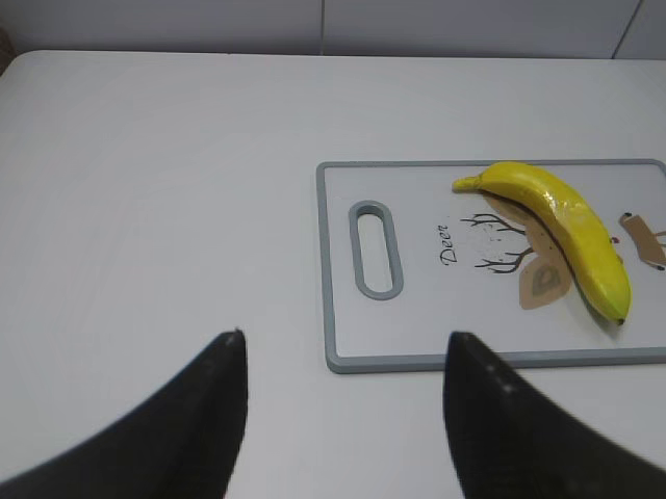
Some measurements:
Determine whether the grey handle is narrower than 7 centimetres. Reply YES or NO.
YES
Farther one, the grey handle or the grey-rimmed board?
the grey handle
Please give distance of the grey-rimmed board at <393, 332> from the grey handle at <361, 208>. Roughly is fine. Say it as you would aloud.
thirteen centimetres
